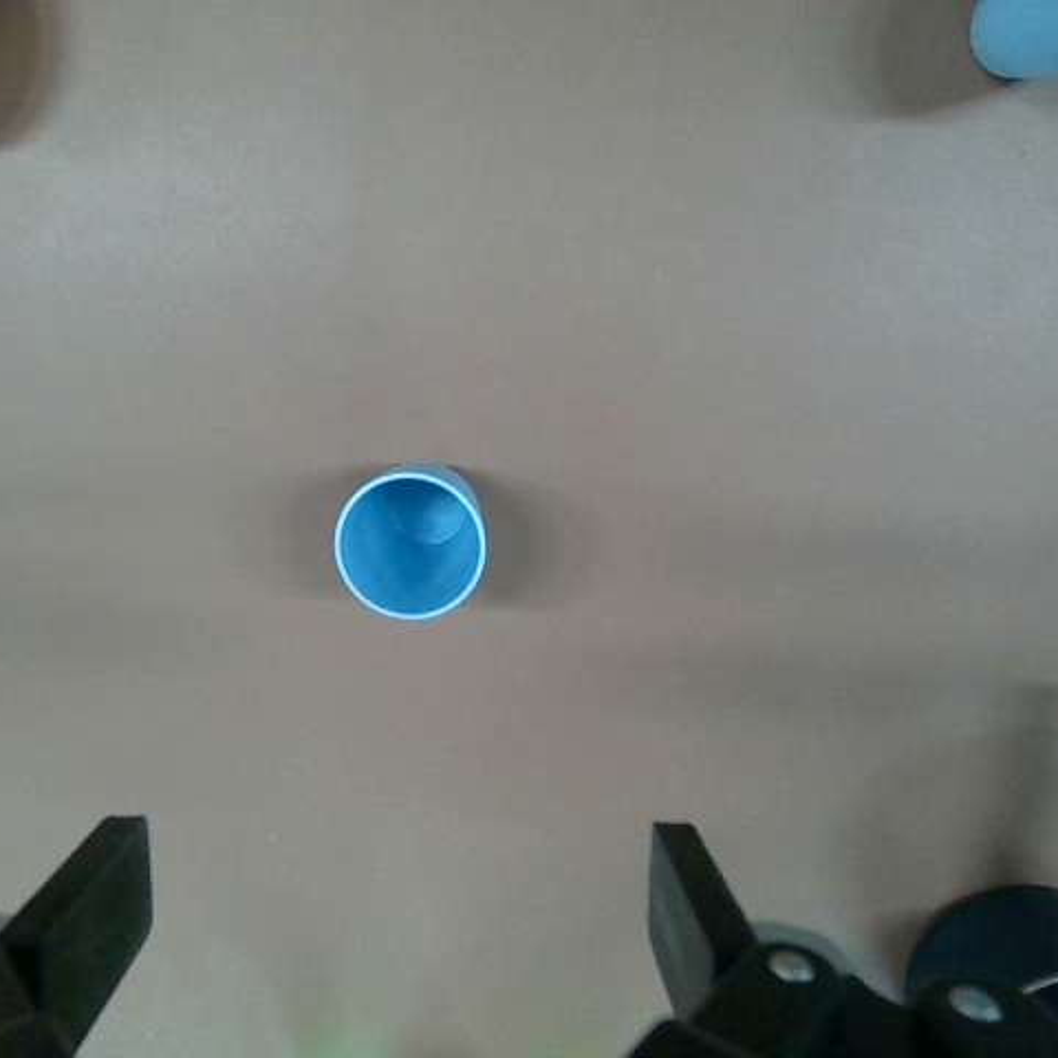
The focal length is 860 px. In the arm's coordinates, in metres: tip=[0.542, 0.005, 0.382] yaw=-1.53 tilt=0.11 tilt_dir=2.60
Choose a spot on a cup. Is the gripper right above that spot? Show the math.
Cup: pixel (411, 538)
Going straight down, the gripper lands at: (472, 529)
Offset right in the picture: about -0.043 m
Offset up in the picture: about -0.025 m
Picture right, in the arm's axes = (cos(yaw), sin(yaw)) = (cos(-1.53), sin(-1.53)) = (0.041, -0.999)
Picture up, in the arm's axes = (-sin(yaw), cos(yaw)) = (0.999, 0.041)
Move = offset right * picture right + offset up * picture up = -0.043 * (0.041, -0.999) + (-0.025) * (0.999, 0.041) = (-0.027, 0.042) m
Target = tip + move = (0.542, 0.005) + (-0.027, 0.042) = (0.515, 0.047) m
Length of the move = sqrt((-0.027)^2 + 0.042^2) = 0.050 m
Lined up (within 0.02 m)? 0.050 >= 0.02, so no
